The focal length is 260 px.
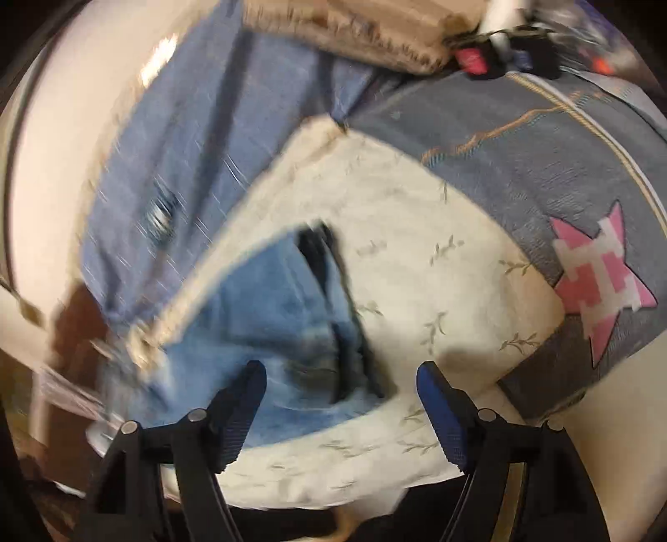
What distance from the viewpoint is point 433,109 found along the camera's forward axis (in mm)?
220

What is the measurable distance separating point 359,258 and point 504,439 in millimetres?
163

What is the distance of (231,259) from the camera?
0.405 meters

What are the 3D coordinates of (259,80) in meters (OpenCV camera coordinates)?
(-0.147, -0.398, 0.342)

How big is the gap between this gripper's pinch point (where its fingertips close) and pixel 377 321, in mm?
57

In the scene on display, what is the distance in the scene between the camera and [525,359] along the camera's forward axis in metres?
0.112

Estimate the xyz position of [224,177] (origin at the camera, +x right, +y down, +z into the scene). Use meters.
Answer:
(-0.231, -0.233, 0.448)

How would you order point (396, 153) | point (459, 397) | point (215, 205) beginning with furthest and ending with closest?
point (215, 205) → point (396, 153) → point (459, 397)

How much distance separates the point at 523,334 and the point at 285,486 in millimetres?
228

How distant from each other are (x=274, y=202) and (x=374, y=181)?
176 millimetres

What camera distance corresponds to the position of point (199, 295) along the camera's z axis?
1.547 feet

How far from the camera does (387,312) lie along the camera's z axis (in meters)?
0.174

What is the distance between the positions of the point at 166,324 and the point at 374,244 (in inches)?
25.47

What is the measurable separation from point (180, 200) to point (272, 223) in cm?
33.4

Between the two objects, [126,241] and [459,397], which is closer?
[459,397]

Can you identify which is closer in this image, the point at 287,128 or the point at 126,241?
the point at 287,128

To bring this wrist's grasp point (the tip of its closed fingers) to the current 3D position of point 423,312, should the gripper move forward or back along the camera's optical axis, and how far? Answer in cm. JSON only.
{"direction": "forward", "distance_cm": 3.0}

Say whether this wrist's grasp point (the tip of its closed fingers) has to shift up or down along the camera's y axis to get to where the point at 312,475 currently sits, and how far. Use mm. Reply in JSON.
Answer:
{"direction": "down", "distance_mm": 115}

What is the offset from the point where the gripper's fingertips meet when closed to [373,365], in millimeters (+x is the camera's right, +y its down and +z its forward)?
(24, 14, 43)

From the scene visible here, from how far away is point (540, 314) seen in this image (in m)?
0.111

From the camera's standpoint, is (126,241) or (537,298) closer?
(537,298)

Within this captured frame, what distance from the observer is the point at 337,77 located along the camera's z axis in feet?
1.111

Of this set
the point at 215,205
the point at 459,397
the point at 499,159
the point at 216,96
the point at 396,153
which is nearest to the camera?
the point at 459,397

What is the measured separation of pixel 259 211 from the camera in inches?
14.72

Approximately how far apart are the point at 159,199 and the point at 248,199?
263 millimetres

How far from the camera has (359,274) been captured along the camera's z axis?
0.641 ft

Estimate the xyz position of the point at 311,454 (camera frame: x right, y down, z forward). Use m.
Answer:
(-0.022, 0.133, 0.178)
